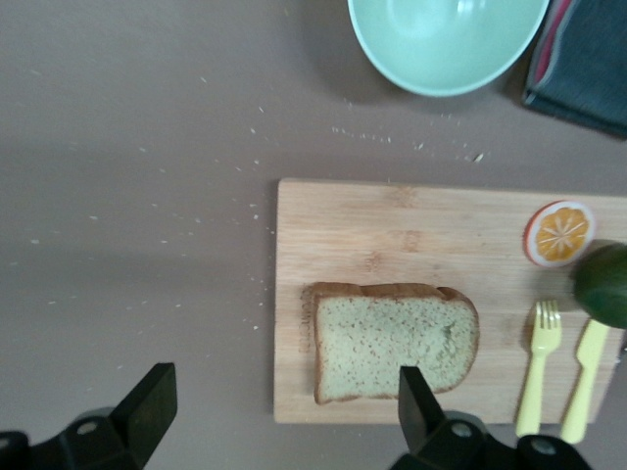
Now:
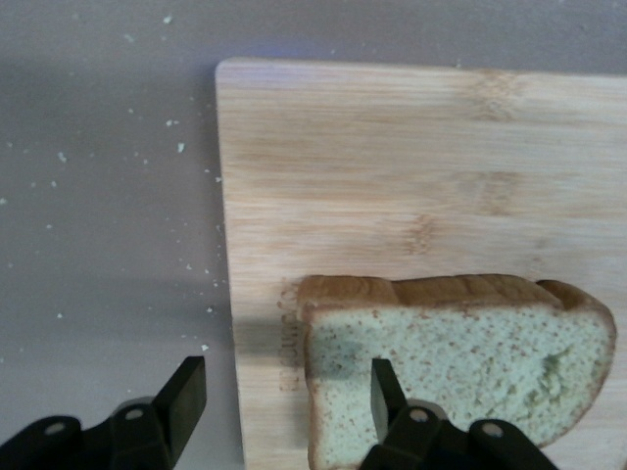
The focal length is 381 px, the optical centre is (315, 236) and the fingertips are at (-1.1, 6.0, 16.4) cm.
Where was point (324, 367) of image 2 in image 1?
[325, 330]
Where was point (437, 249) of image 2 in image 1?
[383, 269]
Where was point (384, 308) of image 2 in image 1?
[355, 297]
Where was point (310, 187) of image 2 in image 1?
[319, 237]
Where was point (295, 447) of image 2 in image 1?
[306, 394]
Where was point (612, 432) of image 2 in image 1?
[501, 388]
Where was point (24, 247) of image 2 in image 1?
[168, 265]
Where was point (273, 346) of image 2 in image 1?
[296, 323]
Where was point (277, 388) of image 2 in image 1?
[297, 350]
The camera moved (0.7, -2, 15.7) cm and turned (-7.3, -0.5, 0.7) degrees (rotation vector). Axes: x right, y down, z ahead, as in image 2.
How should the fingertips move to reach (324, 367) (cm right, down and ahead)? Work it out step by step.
In image 1: (325, 330)
Lens distortion: small
Corrected for the turn = (325, 330) rotated by (7.3, 0.5, -0.7) degrees = (329, 280)
Parallax in y = 280 - 367 = -87 px
Pixels from centre = 280 - 236 = 44 px
Depth = (focal length * move down - pixels from centre * move ahead) / parallax = (381 * (-2) - 44 * 15.7) / (-87) = (-762 - 690.8) / (-87) = -1452.8 / (-87) = 16.7 cm
Right of the camera = (x - centre x) * depth / focal length = (324 - 315) * 16.7 / 381 = 0.4 cm
Down from the camera = (y - centre y) * depth / focal length = (367 - 236) * 16.7 / 381 = 5.7 cm
From the fingertips = (right, down, depth) - fingertips = (0.4, 5.7, 16.7) - (-1.1, 6.0, 16.4) = (1.5, -0.3, 0.3) cm
Would the fingertips close on that exact spot? yes
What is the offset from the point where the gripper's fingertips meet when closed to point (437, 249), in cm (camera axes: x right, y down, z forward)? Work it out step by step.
In image 1: (383, 269)
Lens distortion: small
Corrected for the turn = (383, 269) rotated by (7.3, 0.5, -0.7) degrees = (386, 220)
Parallax in x = 386 - 437 = -51 px
Pixels from centre = 386 - 315 = 71 px
Depth = (focal length * move right - pixels from centre * move ahead) / parallax = (381 * 0.7 - 71 * 15.7) / (-51) = (266.7 - 1114.7) / (-51) = -848 / (-51) = 16.6 cm
Right of the camera = (x - centre x) * depth / focal length = (437 - 315) * 16.6 / 381 = 5.3 cm
Down from the camera = (y - centre y) * depth / focal length = (249 - 236) * 16.6 / 381 = 0.6 cm
From the fingertips = (right, down, depth) - fingertips = (5.3, 0.6, 16.6) - (-1.1, 6.0, 16.4) = (6.4, -5.4, 0.2) cm
Would the fingertips close on that exact spot? no
